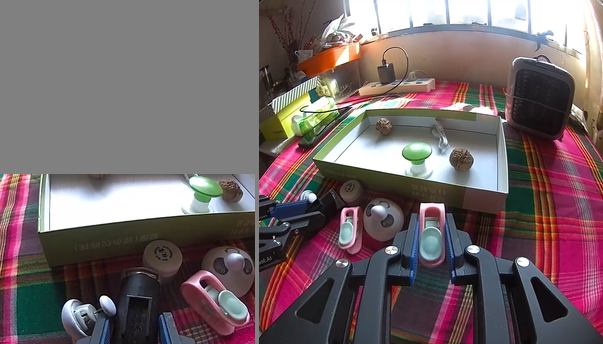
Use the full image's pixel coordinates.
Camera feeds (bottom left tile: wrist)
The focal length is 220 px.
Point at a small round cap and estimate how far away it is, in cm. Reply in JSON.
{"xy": [162, 255], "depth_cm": 14.8}
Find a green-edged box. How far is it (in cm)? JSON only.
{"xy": [163, 235], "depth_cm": 15.6}
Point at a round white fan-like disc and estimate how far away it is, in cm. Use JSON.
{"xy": [229, 267], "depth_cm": 14.7}
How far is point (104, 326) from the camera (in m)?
0.105
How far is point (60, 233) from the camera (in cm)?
12.9
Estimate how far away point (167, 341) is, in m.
0.096
